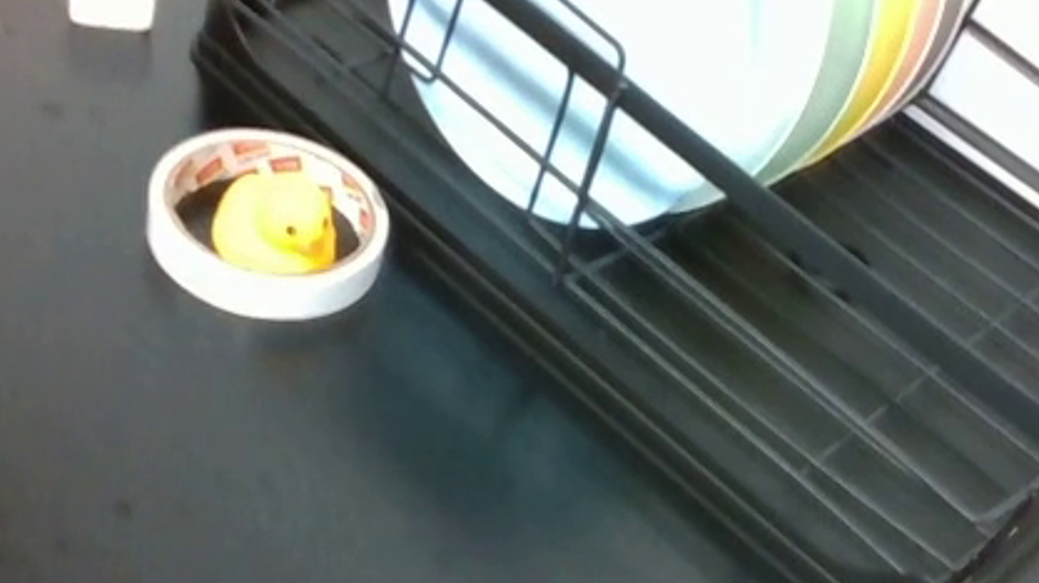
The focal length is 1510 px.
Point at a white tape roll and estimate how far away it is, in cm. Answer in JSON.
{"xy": [220, 155], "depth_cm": 60.8}
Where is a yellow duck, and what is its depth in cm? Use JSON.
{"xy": [275, 218], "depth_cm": 58.4}
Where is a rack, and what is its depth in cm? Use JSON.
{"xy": [885, 360], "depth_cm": 65.7}
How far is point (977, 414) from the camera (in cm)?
65.0
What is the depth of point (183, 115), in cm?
63.4
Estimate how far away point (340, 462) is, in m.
0.54
